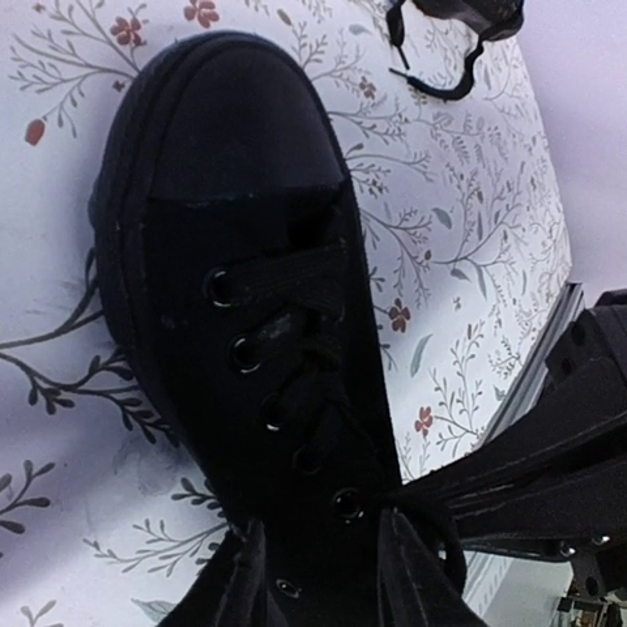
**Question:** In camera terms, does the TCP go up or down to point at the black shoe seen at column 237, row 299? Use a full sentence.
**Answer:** The gripper, to aim squarely at the black shoe seen at column 237, row 299, must move in the image up.

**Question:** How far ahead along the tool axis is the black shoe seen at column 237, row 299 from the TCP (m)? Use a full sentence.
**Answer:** The along-axis distance from the fingertips to the black shoe seen at column 237, row 299 works out to 0.027 meters.

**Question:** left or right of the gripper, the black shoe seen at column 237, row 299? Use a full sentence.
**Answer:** To reach the black shoe seen at column 237, row 299, the hand has to go left.

